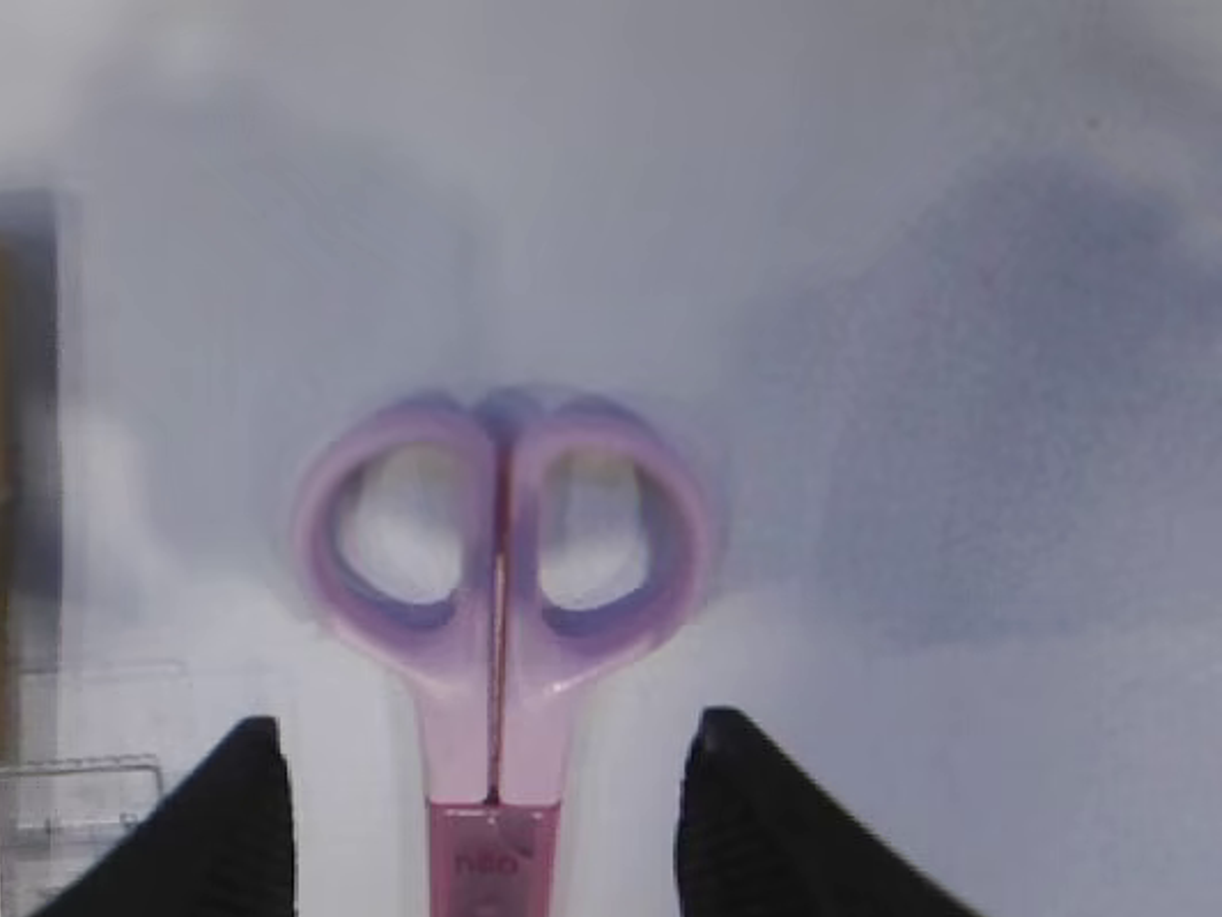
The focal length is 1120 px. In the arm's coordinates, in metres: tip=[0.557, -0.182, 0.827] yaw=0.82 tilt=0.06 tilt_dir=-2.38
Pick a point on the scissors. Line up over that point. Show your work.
Scissors: pixel (495, 660)
Spot straight below the gripper: (490, 604)
Error right in the image: about 0.000 m
Error up in the image: about -0.008 m
Image right, in the arm's axes = (cos(yaw), sin(yaw)) = (cos(0.82), sin(0.82)) = (0.682, 0.731)
Image up, in the arm's axes = (-sin(yaw), cos(yaw)) = (-0.731, 0.682)
Move = error right * image right + error up * image up = 0.000 * (0.682, 0.731) + (-0.008) * (-0.731, 0.682) = (0.006, -0.005) m
Goal = tip + move = (0.557, -0.182) + (0.006, -0.005) = (0.563, -0.187) m
Length of the move = sqrt(0.006^2 + (-0.005)^2) = 0.008 m
Lined up before moving (within 0.02 m)? 0.008 < 0.02, so yes
